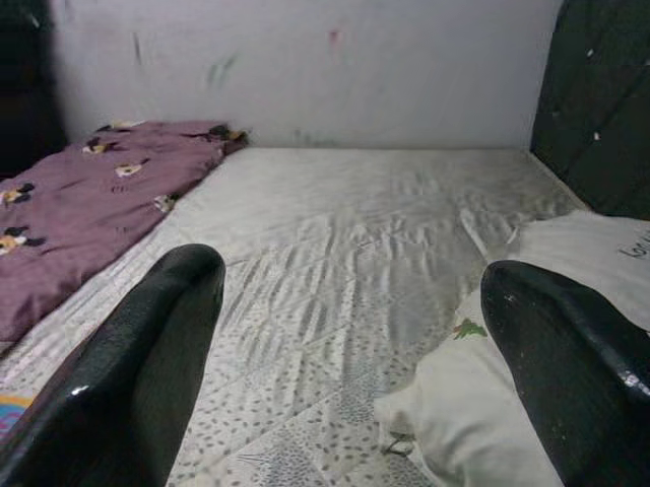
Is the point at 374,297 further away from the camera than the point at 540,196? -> no
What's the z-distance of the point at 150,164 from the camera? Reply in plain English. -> Maybe 1342 mm.
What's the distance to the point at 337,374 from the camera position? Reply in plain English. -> Approximately 603 mm.
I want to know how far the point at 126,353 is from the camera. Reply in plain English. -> The depth is 61 mm.
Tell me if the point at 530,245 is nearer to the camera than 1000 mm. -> yes
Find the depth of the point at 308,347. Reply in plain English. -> About 653 mm.
